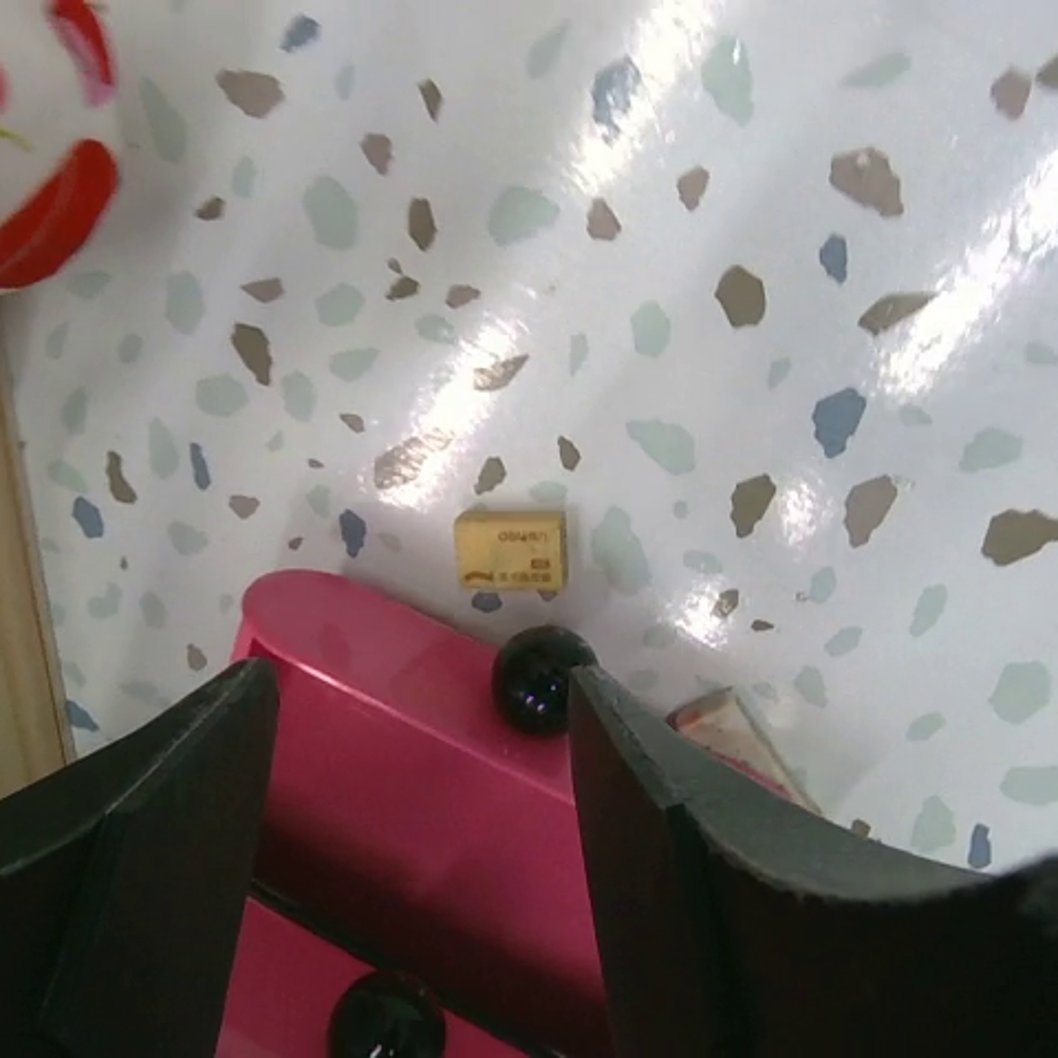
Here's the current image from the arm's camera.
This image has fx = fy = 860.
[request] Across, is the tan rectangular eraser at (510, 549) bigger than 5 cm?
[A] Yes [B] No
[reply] [B]
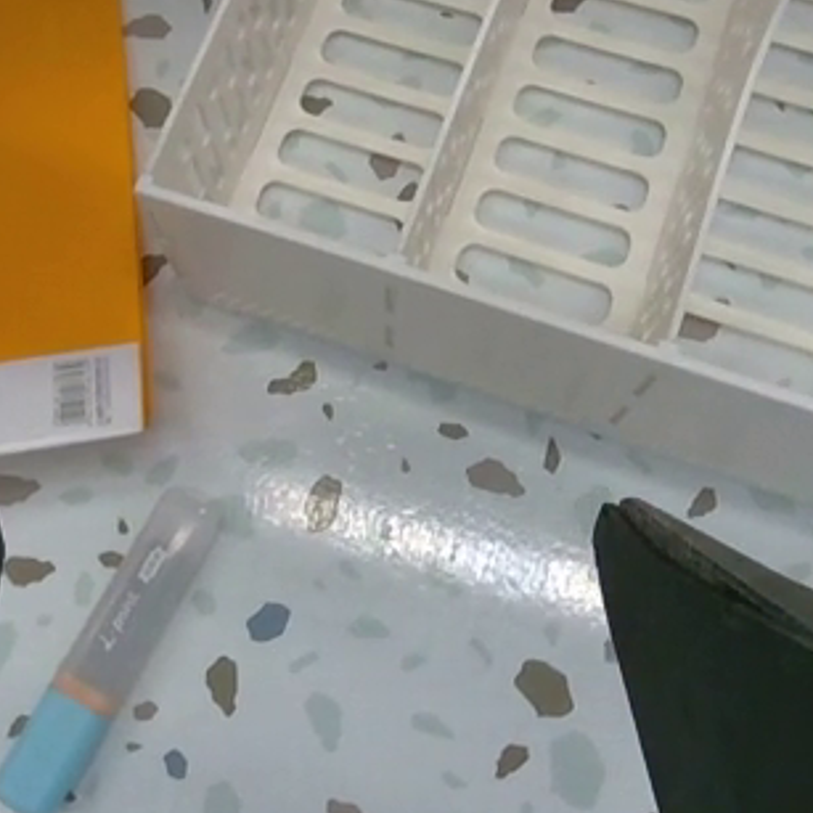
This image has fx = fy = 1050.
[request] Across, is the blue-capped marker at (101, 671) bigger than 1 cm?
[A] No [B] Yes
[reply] [B]
